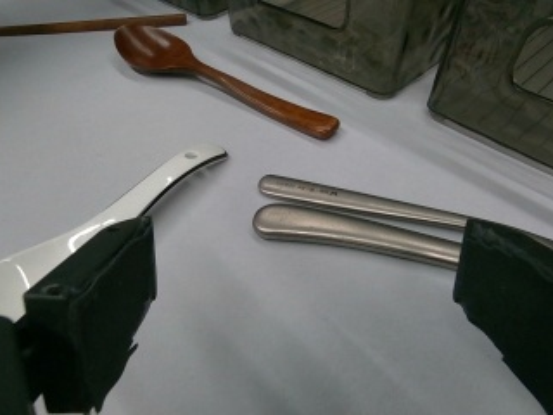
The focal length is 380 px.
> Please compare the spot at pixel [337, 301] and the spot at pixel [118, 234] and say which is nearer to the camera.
The spot at pixel [118, 234]
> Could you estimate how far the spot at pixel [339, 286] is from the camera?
145 mm
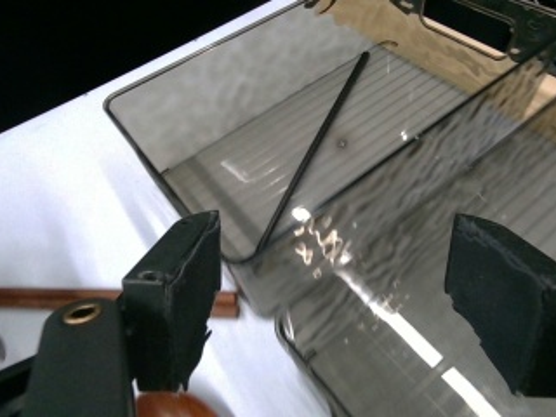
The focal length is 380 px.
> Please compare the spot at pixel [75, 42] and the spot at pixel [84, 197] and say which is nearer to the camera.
The spot at pixel [84, 197]
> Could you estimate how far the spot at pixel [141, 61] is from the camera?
435 mm
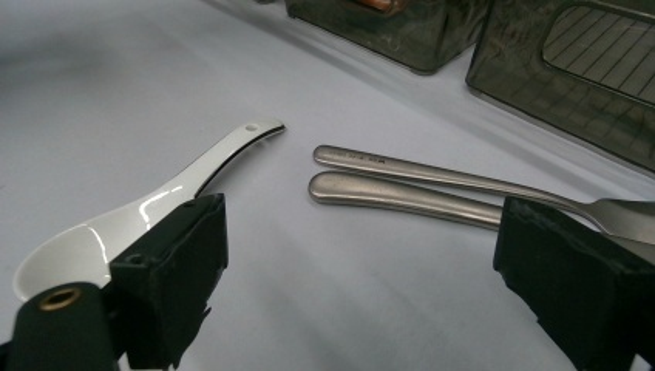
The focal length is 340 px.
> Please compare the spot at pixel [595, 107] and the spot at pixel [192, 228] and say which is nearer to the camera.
The spot at pixel [192, 228]
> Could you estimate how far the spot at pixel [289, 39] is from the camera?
260 mm
